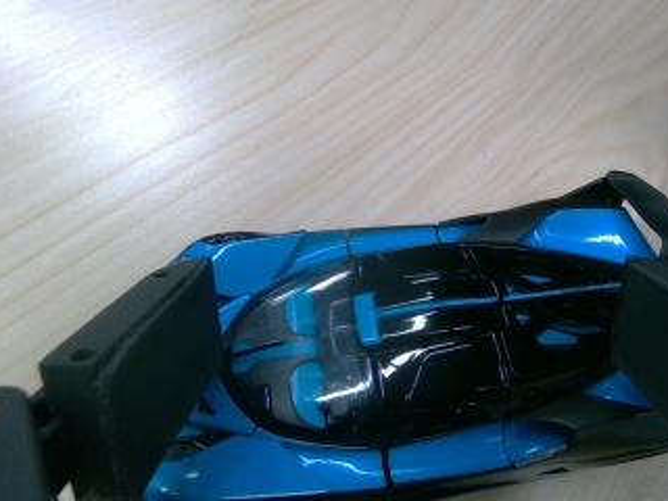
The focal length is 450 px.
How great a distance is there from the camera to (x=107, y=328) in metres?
0.067

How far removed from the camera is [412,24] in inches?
8.71

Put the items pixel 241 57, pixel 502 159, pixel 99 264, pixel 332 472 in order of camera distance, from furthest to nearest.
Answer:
pixel 241 57 > pixel 502 159 > pixel 99 264 > pixel 332 472

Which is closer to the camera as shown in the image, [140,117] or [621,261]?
[621,261]

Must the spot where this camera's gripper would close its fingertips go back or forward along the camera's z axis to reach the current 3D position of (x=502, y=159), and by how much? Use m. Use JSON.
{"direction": "forward", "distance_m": 0.057}

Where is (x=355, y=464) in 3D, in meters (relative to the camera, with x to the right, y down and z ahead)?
(0.004, 0.039, 0.082)

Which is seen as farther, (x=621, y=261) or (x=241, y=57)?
(x=241, y=57)

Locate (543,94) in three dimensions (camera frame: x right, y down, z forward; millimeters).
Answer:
(92, -68, 191)

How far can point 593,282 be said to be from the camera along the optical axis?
0.096 m

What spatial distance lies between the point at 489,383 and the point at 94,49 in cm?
21.1

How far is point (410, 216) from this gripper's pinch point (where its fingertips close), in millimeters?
47

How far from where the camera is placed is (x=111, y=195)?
15.9cm

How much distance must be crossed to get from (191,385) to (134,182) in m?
0.106

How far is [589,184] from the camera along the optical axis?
0.120 metres

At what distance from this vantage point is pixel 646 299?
0.248 feet

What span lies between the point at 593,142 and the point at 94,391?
0.620 ft

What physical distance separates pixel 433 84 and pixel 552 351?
0.448ft

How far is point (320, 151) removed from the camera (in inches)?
6.75

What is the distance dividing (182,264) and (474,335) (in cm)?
5.9

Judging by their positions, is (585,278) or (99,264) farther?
(99,264)

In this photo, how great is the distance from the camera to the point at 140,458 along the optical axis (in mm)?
65

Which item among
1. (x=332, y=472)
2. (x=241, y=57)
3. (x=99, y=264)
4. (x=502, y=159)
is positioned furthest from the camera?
(x=241, y=57)

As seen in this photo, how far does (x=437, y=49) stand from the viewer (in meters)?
0.210

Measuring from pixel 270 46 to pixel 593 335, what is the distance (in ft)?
0.597

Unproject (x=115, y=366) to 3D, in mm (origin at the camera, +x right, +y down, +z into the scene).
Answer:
(-28, 15, 60)

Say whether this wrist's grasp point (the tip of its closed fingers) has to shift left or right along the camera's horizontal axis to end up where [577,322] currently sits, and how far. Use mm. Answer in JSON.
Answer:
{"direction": "right", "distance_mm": 33}

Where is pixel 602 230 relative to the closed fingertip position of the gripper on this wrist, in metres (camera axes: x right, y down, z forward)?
(0.051, -0.013, 0.000)
